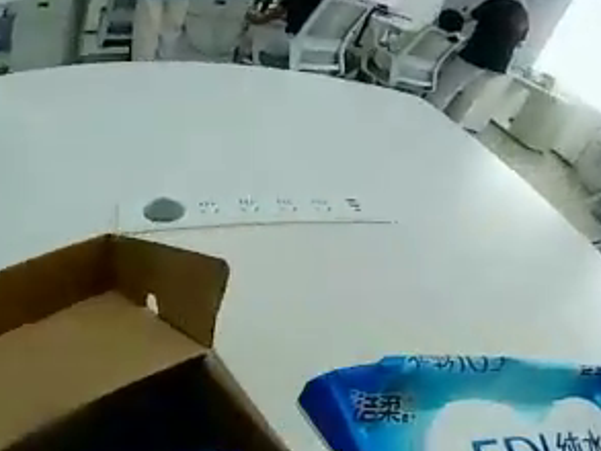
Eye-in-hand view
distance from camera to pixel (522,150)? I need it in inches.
139.0
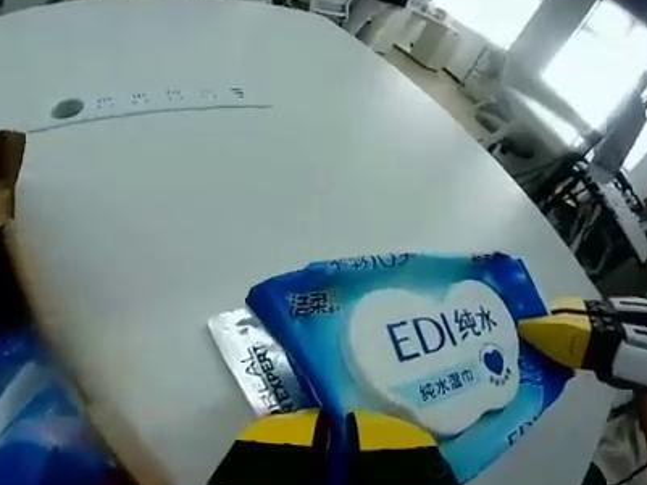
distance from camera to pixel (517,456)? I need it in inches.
8.5
